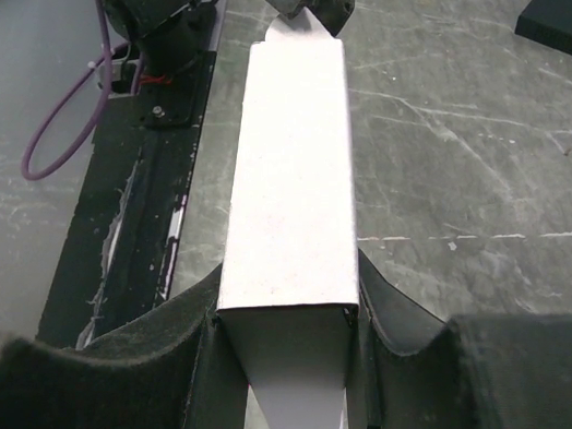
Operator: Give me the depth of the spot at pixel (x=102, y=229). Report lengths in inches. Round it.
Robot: approx. 19 in
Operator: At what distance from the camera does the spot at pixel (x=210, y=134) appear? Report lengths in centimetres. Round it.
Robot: approx. 52 cm
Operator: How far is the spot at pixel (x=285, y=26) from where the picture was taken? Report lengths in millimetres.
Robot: approx. 132 mm
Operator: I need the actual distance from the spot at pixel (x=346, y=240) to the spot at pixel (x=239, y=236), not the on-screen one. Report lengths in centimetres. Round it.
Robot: approx. 2 cm
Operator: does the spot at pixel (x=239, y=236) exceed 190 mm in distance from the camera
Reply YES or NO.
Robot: NO
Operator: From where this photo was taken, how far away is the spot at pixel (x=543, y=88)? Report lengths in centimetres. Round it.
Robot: approx. 47 cm
